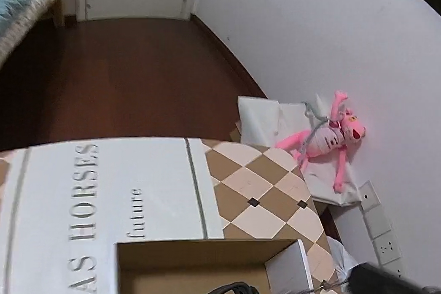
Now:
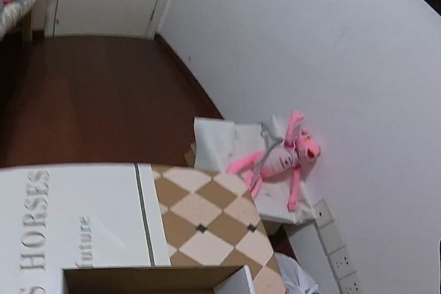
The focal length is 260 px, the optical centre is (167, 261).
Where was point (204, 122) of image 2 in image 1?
[248, 101]
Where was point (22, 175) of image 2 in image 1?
[70, 147]
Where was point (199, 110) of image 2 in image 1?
[241, 90]
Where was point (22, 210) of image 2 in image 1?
[71, 182]
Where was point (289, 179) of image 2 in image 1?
[335, 160]
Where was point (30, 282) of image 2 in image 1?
[79, 253]
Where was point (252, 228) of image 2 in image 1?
[303, 204]
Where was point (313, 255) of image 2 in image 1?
[358, 238]
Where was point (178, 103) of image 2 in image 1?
[220, 82]
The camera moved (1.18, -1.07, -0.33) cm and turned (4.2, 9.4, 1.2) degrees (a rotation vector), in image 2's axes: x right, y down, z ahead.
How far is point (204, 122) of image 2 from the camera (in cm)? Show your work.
Same point in image 1: (248, 101)
Lens distortion: too large to triangulate
Depth by eye ≈ 84.3 cm
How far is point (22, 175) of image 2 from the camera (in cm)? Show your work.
Same point in image 1: (70, 147)
Lens distortion: too large to triangulate
Depth by eye ≈ 29.4 cm
